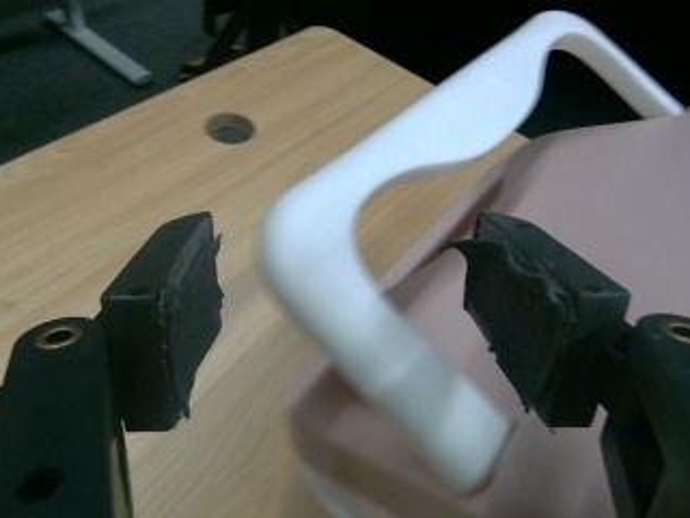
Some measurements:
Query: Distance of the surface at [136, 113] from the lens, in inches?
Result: 17.4 inches
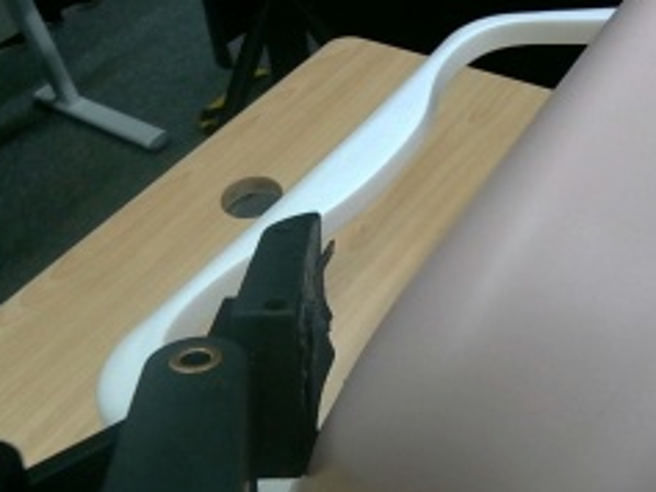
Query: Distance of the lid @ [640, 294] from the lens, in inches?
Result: 2.5 inches
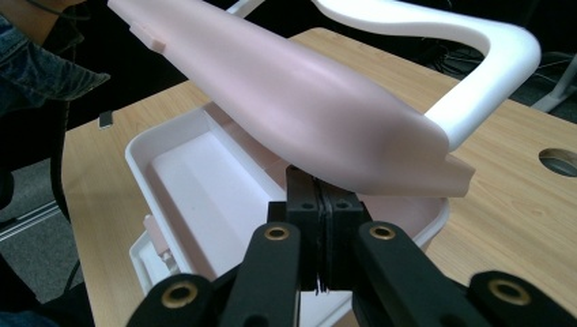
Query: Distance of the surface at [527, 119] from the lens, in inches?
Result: 16.2 inches
